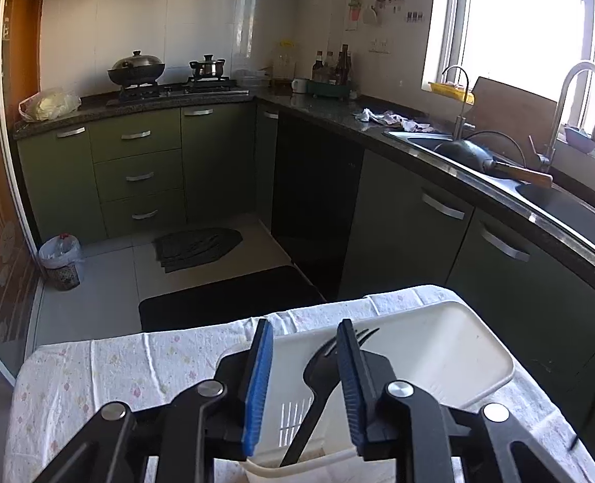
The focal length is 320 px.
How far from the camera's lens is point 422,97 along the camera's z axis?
1.291 meters

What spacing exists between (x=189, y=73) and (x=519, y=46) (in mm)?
1861

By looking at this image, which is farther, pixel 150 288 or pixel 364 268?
pixel 150 288

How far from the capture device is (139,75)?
1333mm

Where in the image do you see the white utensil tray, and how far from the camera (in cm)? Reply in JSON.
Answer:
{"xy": [487, 353], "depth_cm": 14.4}

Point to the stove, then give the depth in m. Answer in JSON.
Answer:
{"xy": [175, 90], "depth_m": 1.522}

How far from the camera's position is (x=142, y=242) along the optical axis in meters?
1.695

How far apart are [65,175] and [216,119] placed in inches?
32.88

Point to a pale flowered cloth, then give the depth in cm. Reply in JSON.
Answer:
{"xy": [126, 373], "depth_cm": 27.2}

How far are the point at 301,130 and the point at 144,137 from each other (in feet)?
2.578

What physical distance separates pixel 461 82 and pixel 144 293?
180.5 cm

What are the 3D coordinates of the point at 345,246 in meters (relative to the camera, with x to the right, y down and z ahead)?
(0.171, 0.017, 1.118)

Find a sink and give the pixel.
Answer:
(580, 219)

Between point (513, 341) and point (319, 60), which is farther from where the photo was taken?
point (319, 60)

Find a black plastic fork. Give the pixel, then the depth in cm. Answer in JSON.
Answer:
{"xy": [319, 391], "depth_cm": 14.4}

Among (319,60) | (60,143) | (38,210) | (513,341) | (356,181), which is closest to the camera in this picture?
(513,341)

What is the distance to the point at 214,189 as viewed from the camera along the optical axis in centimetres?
173.6

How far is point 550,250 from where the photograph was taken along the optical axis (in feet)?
1.499

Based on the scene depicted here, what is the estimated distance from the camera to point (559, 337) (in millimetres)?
450

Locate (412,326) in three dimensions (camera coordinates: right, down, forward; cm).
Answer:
(6.5, 4.8, 16.6)

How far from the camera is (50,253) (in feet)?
4.095

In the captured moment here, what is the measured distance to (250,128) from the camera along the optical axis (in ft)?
5.329
